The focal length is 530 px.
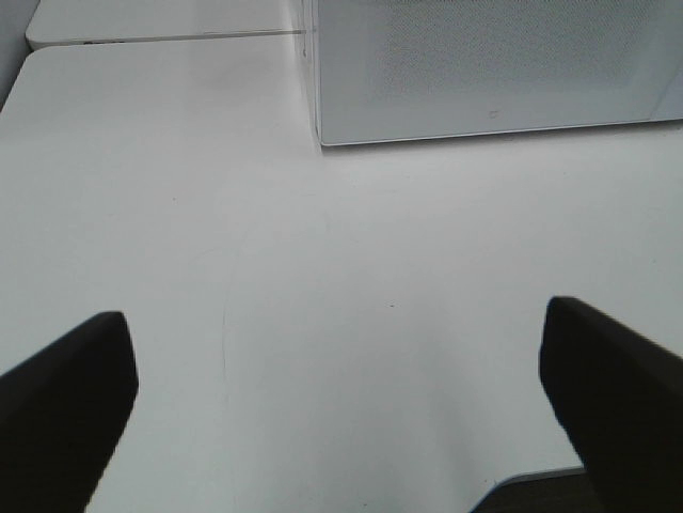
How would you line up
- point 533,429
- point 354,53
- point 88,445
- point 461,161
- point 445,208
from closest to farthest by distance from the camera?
point 88,445 < point 533,429 < point 354,53 < point 445,208 < point 461,161

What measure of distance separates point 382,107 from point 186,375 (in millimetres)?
303

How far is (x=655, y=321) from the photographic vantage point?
16.61 inches

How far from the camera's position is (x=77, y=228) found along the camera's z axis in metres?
0.49

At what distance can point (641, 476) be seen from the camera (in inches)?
3.49

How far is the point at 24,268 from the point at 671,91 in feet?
2.13

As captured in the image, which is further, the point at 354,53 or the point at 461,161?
the point at 461,161

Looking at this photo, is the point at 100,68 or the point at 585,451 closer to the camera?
the point at 585,451

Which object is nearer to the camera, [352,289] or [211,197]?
[352,289]

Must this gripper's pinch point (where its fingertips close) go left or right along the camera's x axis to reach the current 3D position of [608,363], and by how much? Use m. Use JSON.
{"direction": "right", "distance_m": 0.049}

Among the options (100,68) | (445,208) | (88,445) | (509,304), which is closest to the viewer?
(88,445)

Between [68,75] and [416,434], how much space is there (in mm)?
586

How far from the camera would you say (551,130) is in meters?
0.58

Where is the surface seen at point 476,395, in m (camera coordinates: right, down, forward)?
(0.099, 0.117, 0.381)

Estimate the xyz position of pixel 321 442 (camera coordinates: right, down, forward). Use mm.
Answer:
(-12, 142, 360)

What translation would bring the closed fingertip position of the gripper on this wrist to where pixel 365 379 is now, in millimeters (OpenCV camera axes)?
(19, 77, 269)

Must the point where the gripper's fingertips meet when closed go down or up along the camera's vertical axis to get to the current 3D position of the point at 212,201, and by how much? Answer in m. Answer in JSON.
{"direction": "up", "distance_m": 0.062}

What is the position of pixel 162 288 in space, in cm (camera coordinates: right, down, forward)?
(-14.9, 4.6, 44.4)

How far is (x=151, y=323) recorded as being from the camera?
0.42m

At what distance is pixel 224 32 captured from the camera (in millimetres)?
721

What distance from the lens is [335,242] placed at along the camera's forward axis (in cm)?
47.7

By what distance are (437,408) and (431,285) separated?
0.11 meters

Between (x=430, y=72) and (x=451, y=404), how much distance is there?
0.972 ft

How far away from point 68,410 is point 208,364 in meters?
0.32

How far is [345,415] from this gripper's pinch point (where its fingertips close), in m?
0.27

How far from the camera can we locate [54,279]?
45.2 cm

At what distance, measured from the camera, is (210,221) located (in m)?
0.49
